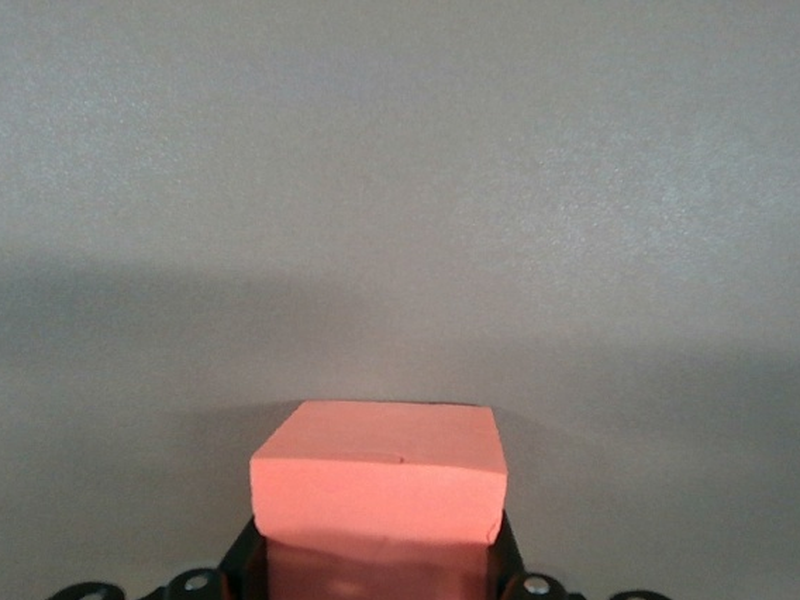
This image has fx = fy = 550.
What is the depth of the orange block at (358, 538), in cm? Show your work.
Actual size ≈ 5.5 cm
Edges: (268, 538), (493, 538)
Size in the image = 493 − 268 = 225 px
Distance = focal length × actual size / size in the image = 550 × 5.5 / 225 = 13.4 cm
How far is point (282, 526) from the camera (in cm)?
13.3
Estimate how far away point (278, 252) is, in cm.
17.4
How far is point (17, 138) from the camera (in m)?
0.166
